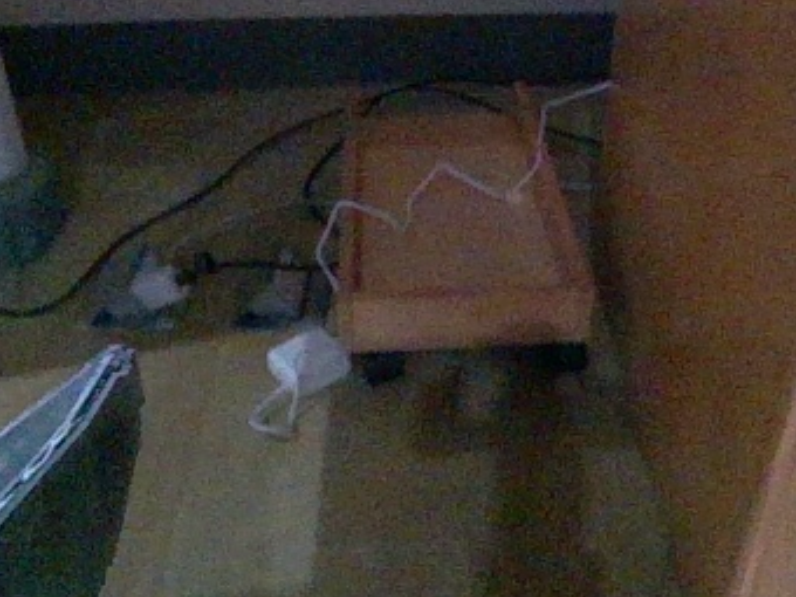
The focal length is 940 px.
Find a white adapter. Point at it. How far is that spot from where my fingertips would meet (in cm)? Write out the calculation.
Where the fingertips would meet: at (509, 384), depth ≈ 10.0 cm
White adapter: at (303, 364), depth ≈ 88.1 cm
Forward = object depth - fingertip depth = 88.1 - 10.0 = 78.1 cm
Right of the fingertips ≈ -13.4 cm
Down from the fingertips ≈ 15.6 cm
Distance = √(forward² + right² + down²) = √(78.1² + (-13.4)² + 15.6²) = 80.8 cm
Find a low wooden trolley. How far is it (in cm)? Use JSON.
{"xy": [460, 232], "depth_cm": 101.3}
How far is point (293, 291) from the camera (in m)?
1.00
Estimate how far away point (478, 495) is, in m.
0.79
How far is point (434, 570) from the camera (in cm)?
72.9
